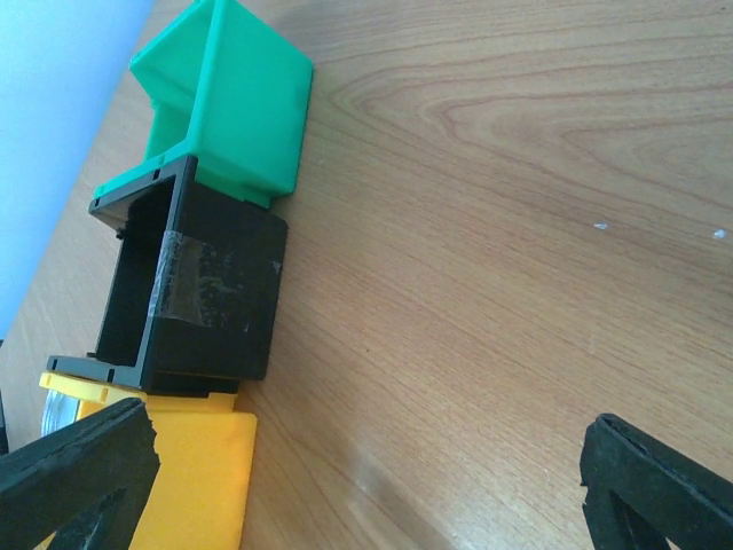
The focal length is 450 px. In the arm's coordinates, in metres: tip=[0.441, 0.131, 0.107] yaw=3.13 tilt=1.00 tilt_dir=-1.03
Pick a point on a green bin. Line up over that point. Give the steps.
Green bin: at (225, 83)
Where the gripper would land: (536, 436)
Error right in the image ≈ -0.130 m
Error up in the image ≈ 0.188 m
Image right, in the arm's axes = (cos(yaw), sin(yaw)) = (cos(3.13), sin(3.13)) = (-1.000, 0.012)
Image up, in the arm's axes = (-sin(yaw), cos(yaw)) = (-0.012, -1.000)
Move = error right * image right + error up * image up = -0.130 * (-1.000, 0.012) + 0.188 * (-0.012, -1.000) = (0.128, -0.190) m
New position = tip + move = (0.441, 0.131) + (0.128, -0.190) = (0.569, -0.059) m
Length of the move = sqrt(0.128^2 + (-0.190)^2) = 0.229 m
Lined up before moving (within 0.02 m)? 0.229 >= 0.02, so no
